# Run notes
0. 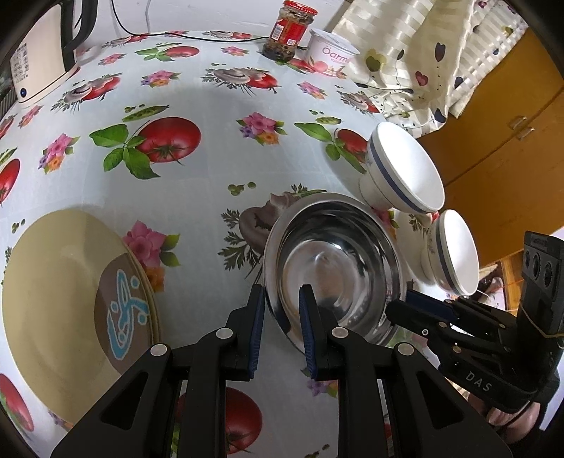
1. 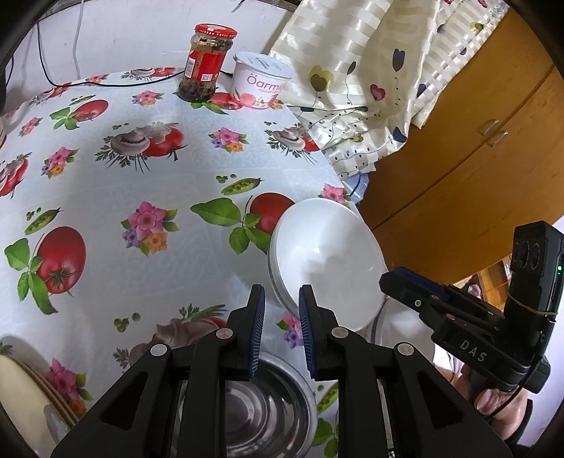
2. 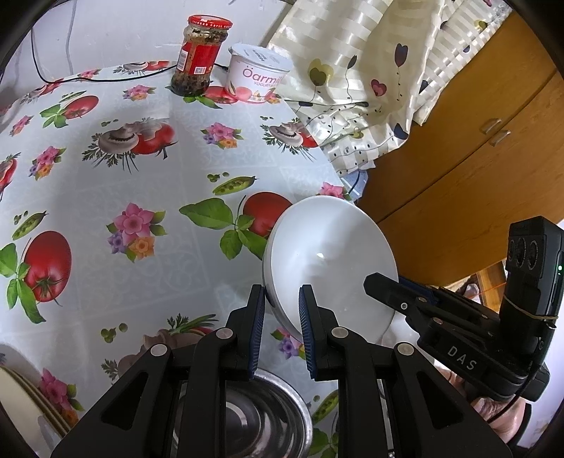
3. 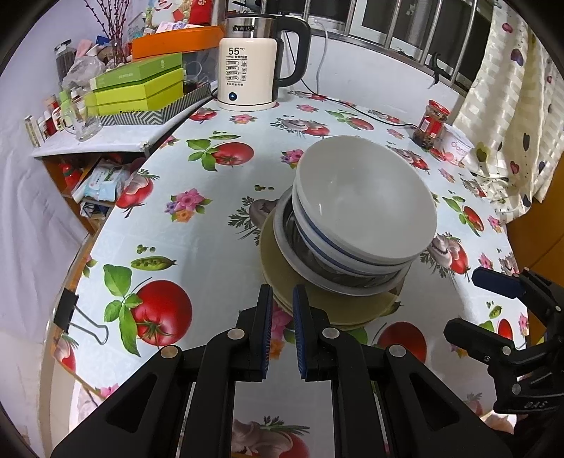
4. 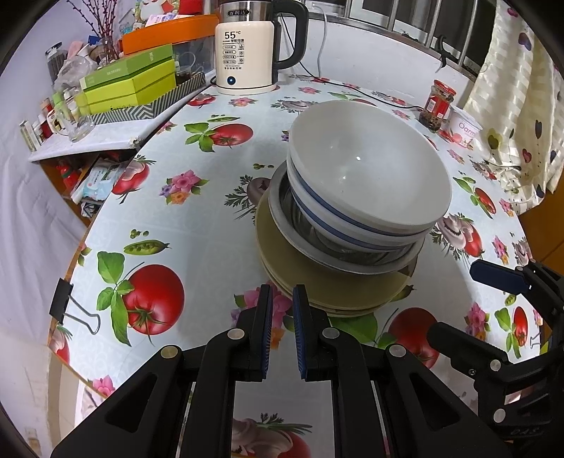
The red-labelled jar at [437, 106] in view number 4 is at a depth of 35.5cm.
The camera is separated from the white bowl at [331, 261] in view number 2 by 17.9cm.
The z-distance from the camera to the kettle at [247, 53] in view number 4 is 31.5cm.
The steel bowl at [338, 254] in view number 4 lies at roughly 13.0cm from the camera.
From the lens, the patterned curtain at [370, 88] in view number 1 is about 46.3cm away.
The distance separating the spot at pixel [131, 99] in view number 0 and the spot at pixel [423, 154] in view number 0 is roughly 37.0cm.
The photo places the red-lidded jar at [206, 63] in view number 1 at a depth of 23.2cm.
